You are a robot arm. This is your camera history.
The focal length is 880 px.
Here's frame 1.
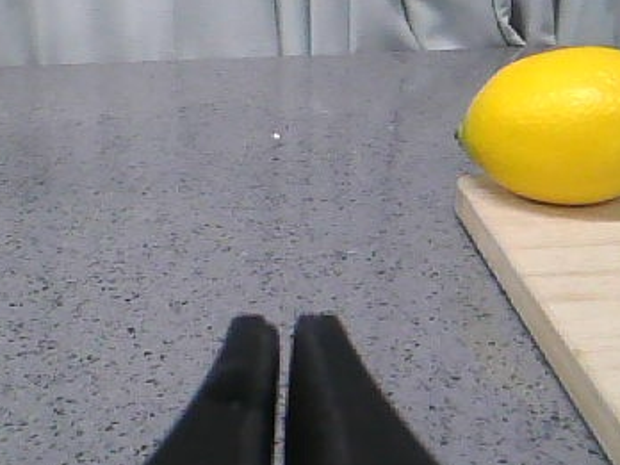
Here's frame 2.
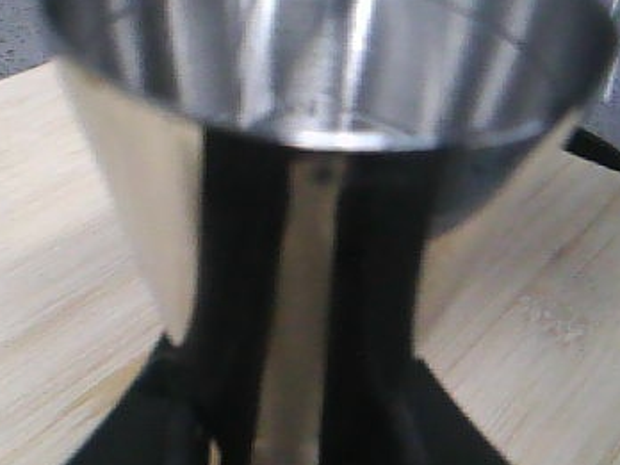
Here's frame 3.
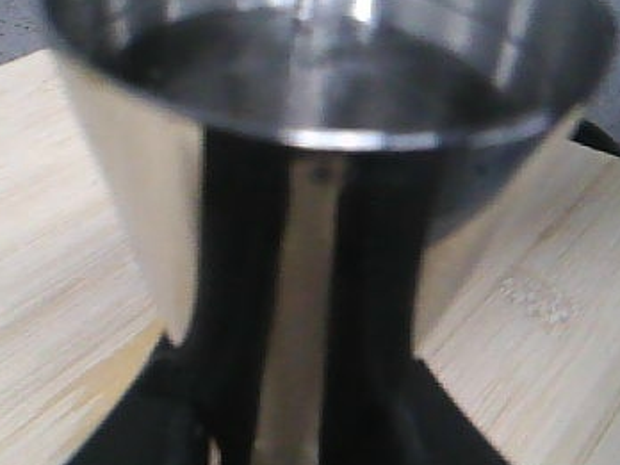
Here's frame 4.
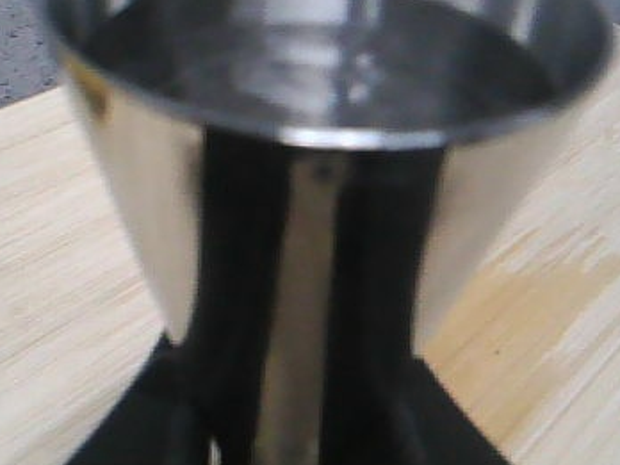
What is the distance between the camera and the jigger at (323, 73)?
0.089m

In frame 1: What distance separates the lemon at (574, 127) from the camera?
0.346m

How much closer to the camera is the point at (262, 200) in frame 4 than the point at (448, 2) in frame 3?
0.034m

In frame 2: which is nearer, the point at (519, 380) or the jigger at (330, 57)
The jigger at (330, 57)

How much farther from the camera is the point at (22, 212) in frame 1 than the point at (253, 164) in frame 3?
0.365m

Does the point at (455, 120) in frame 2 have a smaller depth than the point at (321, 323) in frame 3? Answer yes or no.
No

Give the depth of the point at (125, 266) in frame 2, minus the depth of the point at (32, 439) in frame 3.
0.043m

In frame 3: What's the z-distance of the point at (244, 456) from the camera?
0.084m

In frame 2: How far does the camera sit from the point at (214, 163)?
0.065m

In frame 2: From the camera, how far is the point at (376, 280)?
0.073m

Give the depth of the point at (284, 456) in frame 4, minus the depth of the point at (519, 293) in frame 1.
-0.243m

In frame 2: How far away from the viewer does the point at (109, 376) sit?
0.213m

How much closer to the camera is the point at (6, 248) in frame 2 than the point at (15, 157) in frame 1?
0.259m

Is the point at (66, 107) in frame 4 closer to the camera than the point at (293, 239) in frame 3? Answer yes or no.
No

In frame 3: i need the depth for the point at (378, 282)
0.070m

